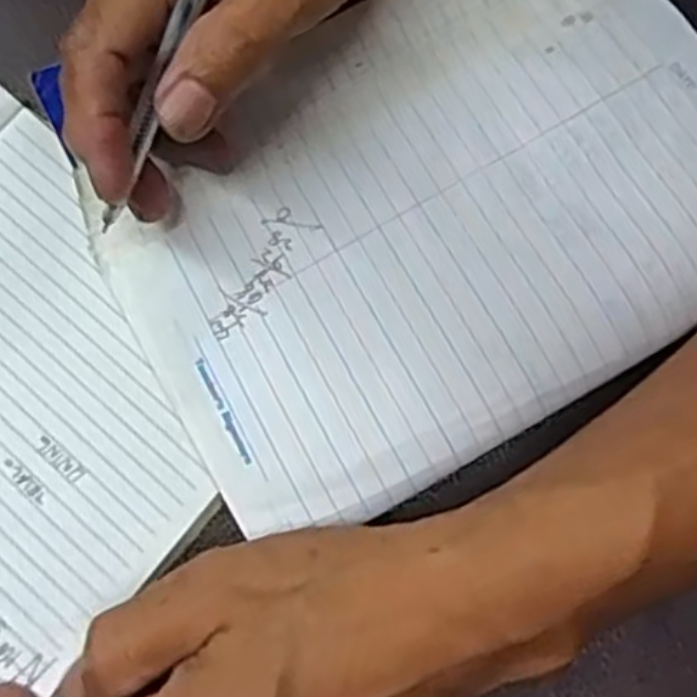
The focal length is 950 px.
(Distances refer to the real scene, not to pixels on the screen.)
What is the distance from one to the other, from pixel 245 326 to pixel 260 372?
0.015m

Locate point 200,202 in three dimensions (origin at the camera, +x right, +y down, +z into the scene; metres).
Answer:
(-0.050, -0.050, 0.313)

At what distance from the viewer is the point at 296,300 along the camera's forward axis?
0.309 metres

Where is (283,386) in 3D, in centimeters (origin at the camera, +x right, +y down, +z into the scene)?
(-2.1, 1.0, 30.5)

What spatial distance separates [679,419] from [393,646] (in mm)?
100

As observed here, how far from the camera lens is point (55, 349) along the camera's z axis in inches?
12.43

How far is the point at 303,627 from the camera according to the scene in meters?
0.262

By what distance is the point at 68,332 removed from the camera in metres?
0.316

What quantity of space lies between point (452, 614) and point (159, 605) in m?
0.080

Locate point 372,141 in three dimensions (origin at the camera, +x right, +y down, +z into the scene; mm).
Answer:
(8, -71, 316)

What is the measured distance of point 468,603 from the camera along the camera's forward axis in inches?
10.53

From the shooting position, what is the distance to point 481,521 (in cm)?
27.2

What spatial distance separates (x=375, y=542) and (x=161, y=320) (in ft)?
0.314

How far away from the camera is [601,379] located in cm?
31.2

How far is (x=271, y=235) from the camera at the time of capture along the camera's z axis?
0.312 m

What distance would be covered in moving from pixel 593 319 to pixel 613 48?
9.4 cm

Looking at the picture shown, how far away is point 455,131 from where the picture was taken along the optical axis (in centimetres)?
31.4
